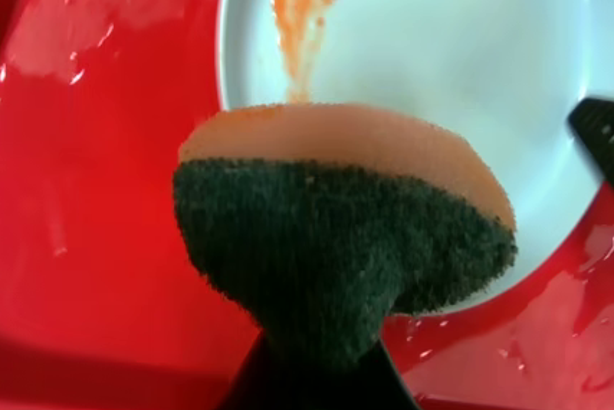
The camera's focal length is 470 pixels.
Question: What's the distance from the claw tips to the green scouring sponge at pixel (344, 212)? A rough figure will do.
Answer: The fingertips are 4 cm from the green scouring sponge at pixel (344, 212).

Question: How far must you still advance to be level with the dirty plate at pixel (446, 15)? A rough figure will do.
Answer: Looks like 12 cm.

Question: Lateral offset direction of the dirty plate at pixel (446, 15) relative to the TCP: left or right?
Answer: Right for the dirty plate at pixel (446, 15).

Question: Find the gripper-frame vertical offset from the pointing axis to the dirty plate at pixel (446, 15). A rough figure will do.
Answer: The TCP, moving up or down in the gripper's frame to center on the dirty plate at pixel (446, 15), needs to go 4 cm up.

